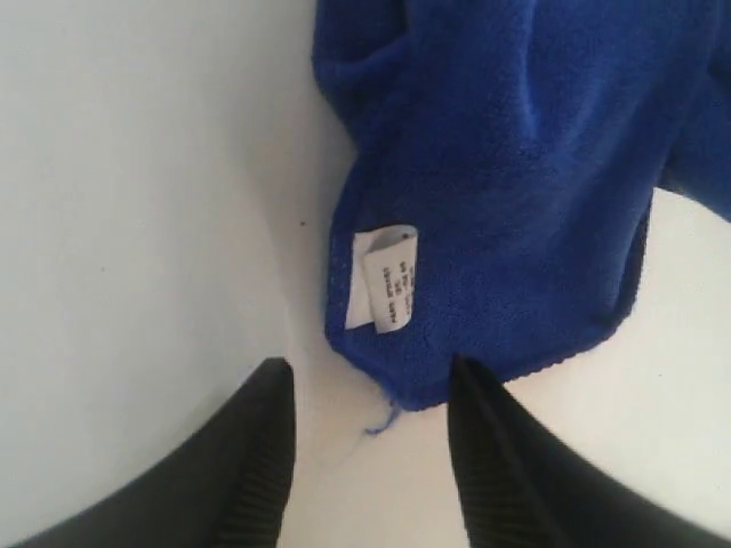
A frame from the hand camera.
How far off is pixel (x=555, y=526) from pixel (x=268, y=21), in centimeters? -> 11.5
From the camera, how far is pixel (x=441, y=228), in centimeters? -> 13.2
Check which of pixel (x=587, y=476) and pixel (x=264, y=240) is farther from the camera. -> pixel (x=264, y=240)
